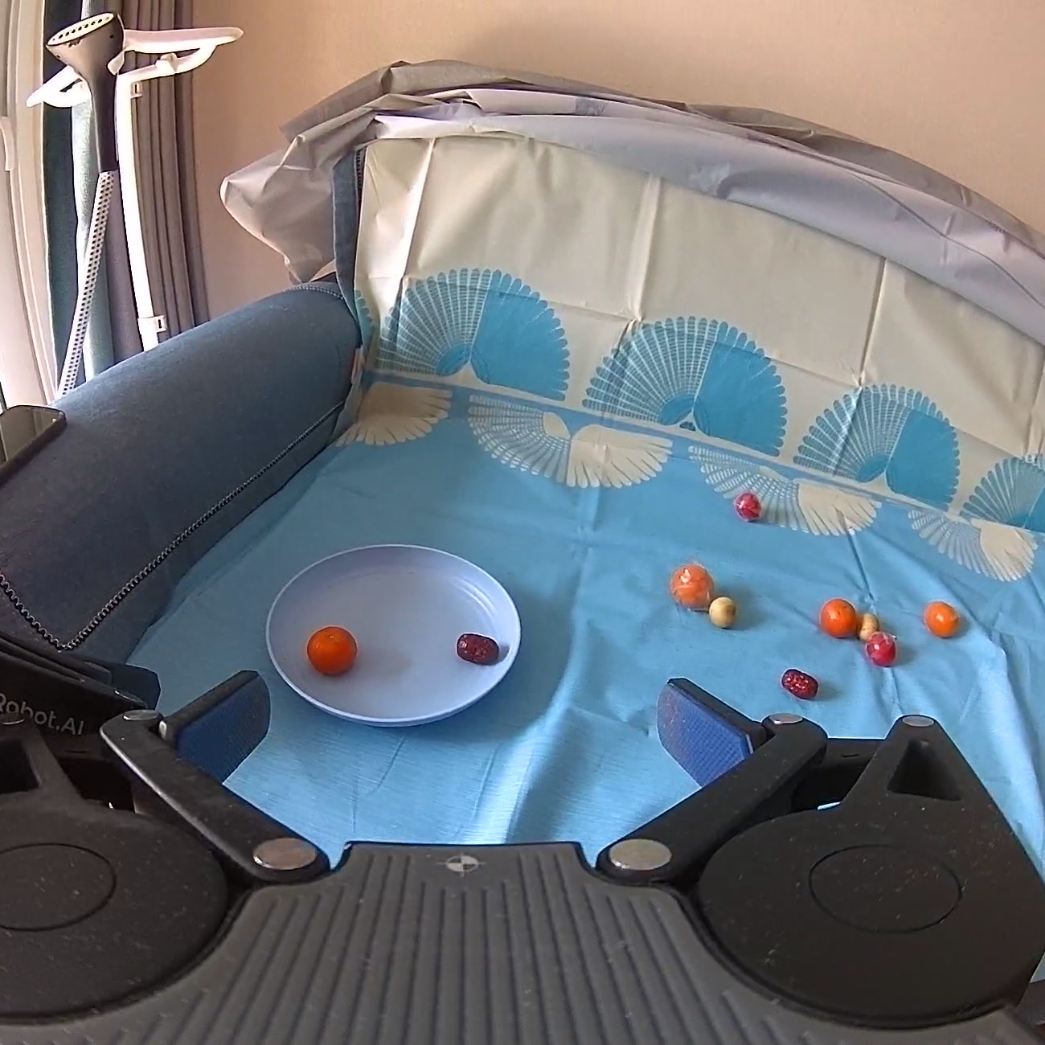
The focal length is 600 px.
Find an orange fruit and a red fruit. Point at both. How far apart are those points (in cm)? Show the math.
Orange fruit: pixel (333, 651), depth ≈ 43.4 cm
Red fruit: pixel (882, 651), depth ≈ 45.3 cm
Gap in the image plane ≈ 48.4 cm
Depth gap = 45.3 − 43.4 = 1.9 cm
Distance = √(gap in the image plane² + depth gap²) = √(48.4² + 1.9²) = 48.4 cm
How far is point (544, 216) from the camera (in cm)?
69.4
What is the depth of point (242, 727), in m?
0.114
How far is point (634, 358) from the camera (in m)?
0.737
